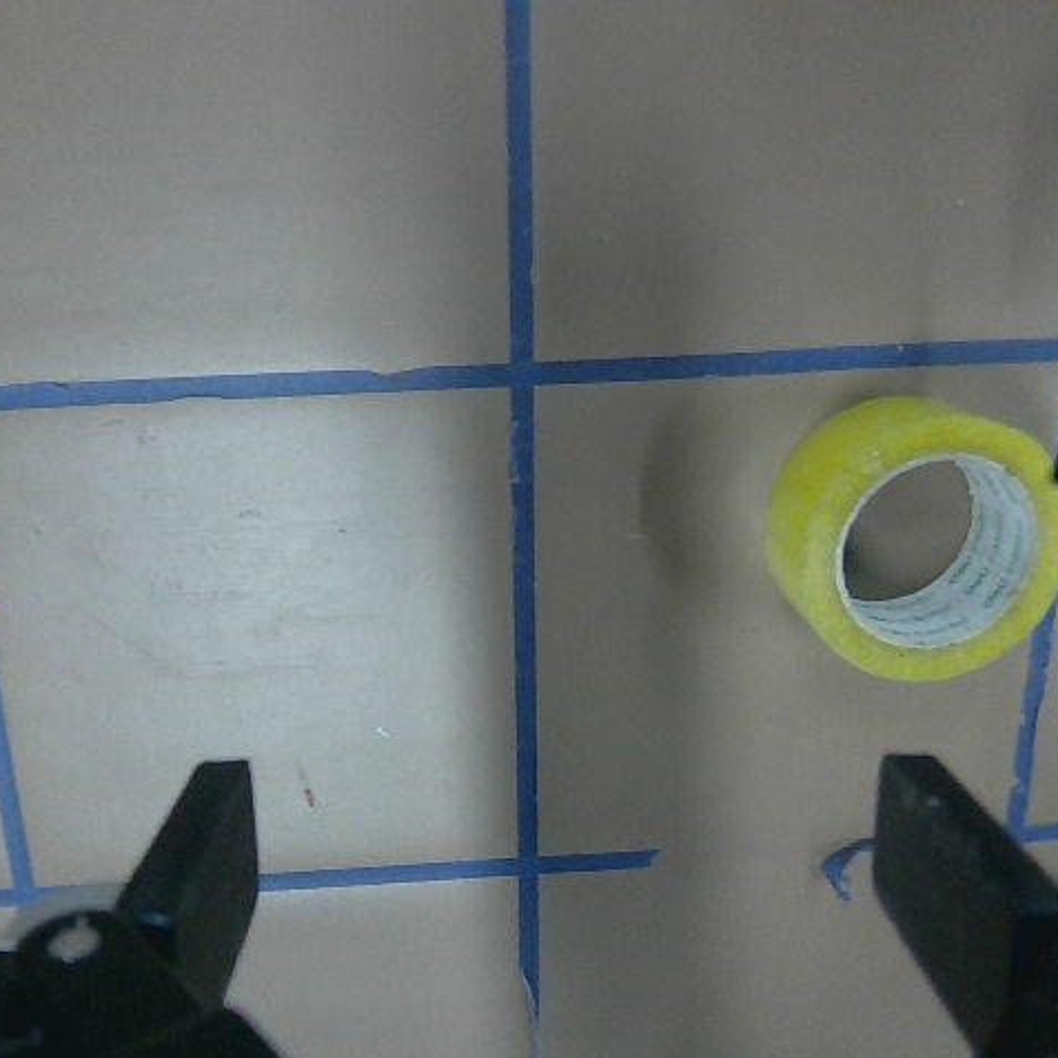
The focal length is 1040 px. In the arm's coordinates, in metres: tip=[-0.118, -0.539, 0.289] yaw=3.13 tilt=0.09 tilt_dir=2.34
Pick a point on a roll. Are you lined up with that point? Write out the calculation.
Roll: pixel (930, 633)
Spot straight below the gripper: (488, 442)
Gap right in the picture ≈ 0.178 m
Gap up in the picture ≈ -0.077 m
Picture right, in the arm's axes = (cos(yaw), sin(yaw)) = (cos(3.13), sin(3.13)) = (-1.000, 0.012)
Picture up, in the arm's axes = (-sin(yaw), cos(yaw)) = (-0.012, -1.000)
Move = gap right * picture right + gap up * picture up = 0.178 * (-1.000, 0.012) + (-0.077) * (-0.012, -1.000) = (-0.177, 0.079) m
Target = tip + move = (-0.118, -0.539) + (-0.177, 0.079) = (-0.295, -0.460) m
Distance to move = sqrt((-0.177)^2 + 0.079^2) = 0.194 m
Lined up (within 0.02 m)? 0.194 >= 0.02, so no
